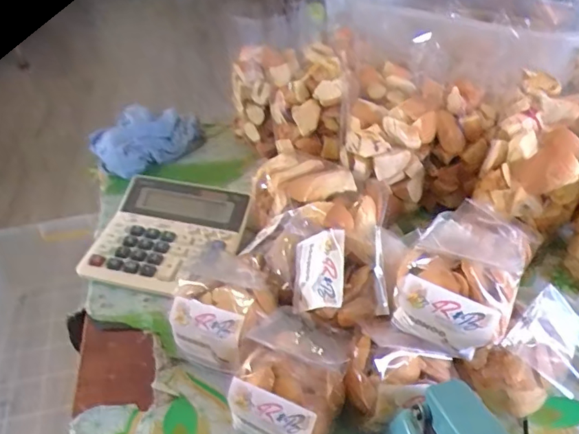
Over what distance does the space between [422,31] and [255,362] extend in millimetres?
453

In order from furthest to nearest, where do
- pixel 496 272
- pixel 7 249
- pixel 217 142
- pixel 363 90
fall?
pixel 7 249 → pixel 217 142 → pixel 363 90 → pixel 496 272

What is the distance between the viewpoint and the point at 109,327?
0.514 m

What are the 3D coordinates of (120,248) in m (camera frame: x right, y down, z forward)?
(-0.195, 0.036, 0.579)

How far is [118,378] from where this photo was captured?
46.7 centimetres

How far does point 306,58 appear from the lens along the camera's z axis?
720 millimetres

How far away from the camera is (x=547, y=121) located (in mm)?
569

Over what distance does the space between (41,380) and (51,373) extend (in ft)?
0.086

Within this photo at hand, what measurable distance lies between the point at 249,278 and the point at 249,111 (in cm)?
34.3

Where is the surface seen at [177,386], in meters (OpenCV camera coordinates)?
(-0.103, 0.156, 0.460)

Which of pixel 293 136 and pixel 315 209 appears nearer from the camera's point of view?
pixel 315 209

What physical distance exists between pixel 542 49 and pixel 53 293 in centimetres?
132.4

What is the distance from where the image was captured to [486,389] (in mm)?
426

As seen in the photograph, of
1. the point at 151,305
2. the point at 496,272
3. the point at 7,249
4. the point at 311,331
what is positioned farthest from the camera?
the point at 7,249

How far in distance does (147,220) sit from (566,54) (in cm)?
57.0

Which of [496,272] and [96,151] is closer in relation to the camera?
[496,272]

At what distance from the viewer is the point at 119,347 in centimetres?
49.5

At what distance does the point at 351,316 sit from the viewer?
1.446 feet

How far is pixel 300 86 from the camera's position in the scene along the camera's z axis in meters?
0.641

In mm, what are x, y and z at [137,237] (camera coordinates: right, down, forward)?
(-181, 24, 595)

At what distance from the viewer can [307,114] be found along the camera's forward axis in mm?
660

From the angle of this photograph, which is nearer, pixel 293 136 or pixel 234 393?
pixel 234 393

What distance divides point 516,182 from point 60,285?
125.5cm
